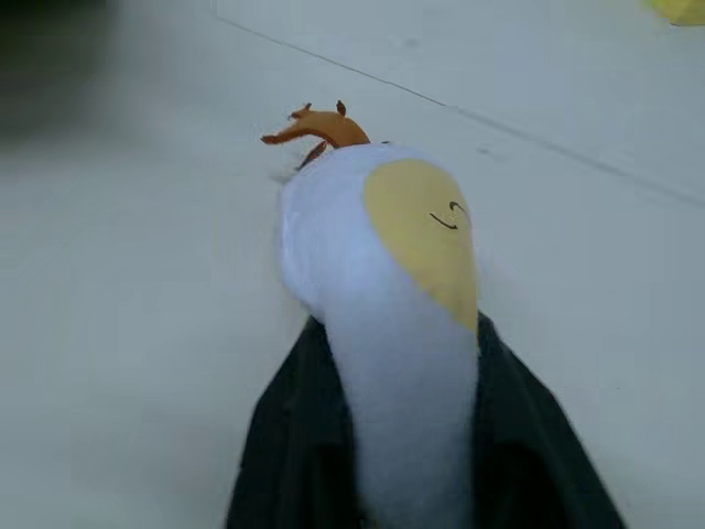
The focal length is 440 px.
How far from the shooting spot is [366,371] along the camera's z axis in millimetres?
63

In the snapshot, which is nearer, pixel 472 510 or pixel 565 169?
pixel 472 510

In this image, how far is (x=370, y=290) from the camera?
66 millimetres

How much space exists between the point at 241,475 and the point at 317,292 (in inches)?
1.24

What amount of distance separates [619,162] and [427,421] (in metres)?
0.199

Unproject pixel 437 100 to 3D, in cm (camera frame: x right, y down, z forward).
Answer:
(4.4, -7.9, 20.9)

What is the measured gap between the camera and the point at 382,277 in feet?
0.218

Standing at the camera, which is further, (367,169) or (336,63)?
(336,63)

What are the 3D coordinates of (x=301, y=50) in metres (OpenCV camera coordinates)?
(-0.023, -0.107, 0.215)

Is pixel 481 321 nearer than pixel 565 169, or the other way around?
pixel 481 321

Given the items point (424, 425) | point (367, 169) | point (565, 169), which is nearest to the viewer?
point (424, 425)

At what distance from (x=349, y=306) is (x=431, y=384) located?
17 mm

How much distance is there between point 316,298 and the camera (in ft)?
0.250

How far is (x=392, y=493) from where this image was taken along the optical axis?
0.197ft

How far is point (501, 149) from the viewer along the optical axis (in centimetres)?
19.4

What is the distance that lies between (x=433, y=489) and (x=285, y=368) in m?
0.028

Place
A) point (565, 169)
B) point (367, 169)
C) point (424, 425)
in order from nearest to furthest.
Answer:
point (424, 425) < point (367, 169) < point (565, 169)

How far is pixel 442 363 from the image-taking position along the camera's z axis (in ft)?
0.208

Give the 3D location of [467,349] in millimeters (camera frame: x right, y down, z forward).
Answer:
(19, 13, 67)

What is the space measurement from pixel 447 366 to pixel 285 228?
0.047 meters

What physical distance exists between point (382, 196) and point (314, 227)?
0.048ft

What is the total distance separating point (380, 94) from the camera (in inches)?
8.03

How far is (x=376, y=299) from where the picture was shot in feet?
0.215
